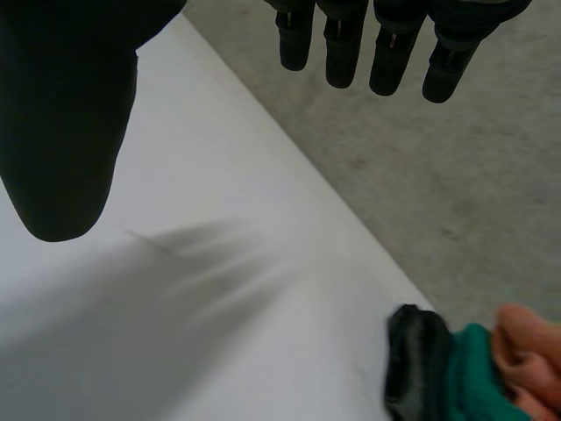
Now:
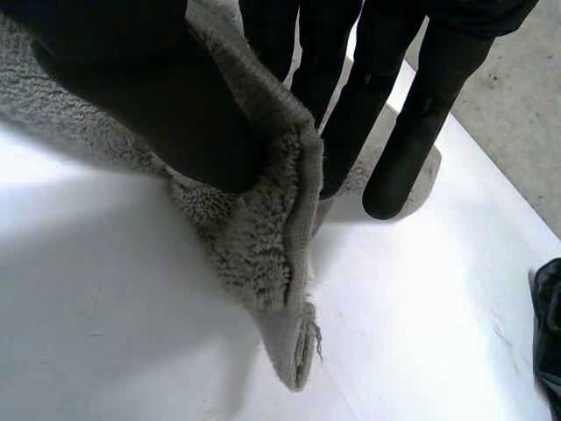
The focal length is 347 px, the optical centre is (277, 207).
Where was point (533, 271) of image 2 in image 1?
[389, 317]
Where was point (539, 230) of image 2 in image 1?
[401, 282]
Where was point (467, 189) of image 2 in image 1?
[339, 252]
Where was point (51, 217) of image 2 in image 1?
out of view
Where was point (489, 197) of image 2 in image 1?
[359, 257]
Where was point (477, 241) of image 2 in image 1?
[343, 294]
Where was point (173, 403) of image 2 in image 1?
out of view
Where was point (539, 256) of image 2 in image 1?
[398, 304]
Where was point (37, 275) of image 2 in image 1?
out of view
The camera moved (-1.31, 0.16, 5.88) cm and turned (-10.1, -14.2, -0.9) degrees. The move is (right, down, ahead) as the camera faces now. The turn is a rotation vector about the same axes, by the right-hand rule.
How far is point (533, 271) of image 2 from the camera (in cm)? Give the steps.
Same point in image 1: (389, 317)
Lens distortion: small
Corrected for the turn = (389, 317) rotated by (10.1, 14.2, 0.9) degrees = (486, 264)
Disparity in x = 486 - 533 = -47 px
Pixels from centre = 486 - 277 = 209 px
Depth = (focal length · move right - pixels from centre · move ahead) / disparity = (347 · (-1.31) - 209 · 5.88) / (-47) = (-454.57 - 1228.92) / (-47) = -1683.49 / (-47) = 35.8 cm
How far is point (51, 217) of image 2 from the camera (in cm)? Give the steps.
Same point in image 1: out of view, so can't triangulate
Estimated depth ≈ 11.6 cm
